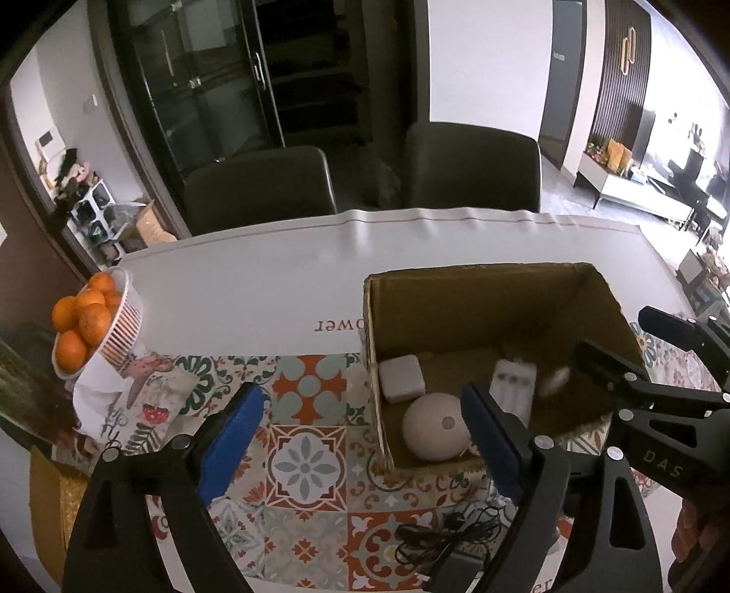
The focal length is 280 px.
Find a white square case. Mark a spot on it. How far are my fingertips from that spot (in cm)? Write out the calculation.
Where the fingertips would meet: at (361, 383), depth ≈ 13.1 cm
White square case: at (400, 377), depth ≈ 28.3 cm
Ahead = object depth − fingertip depth = 28.3 − 13.1 = 15.2 cm
Right of the fingertips ≈ 4.1 cm
Down from the fingertips ≈ 3.5 cm
Total distance = √(ahead² + right² + down²) = √(15.2² + 4.1² + 3.5²) = 16.1 cm
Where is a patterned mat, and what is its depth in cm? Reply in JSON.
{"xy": [310, 447], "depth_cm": 28.4}
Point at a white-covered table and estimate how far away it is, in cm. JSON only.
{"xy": [274, 274], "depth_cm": 44.5}
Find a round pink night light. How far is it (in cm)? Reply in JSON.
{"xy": [434, 431], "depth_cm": 24.0}
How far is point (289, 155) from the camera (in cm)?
49.6
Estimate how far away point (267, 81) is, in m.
0.917
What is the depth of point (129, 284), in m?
0.375
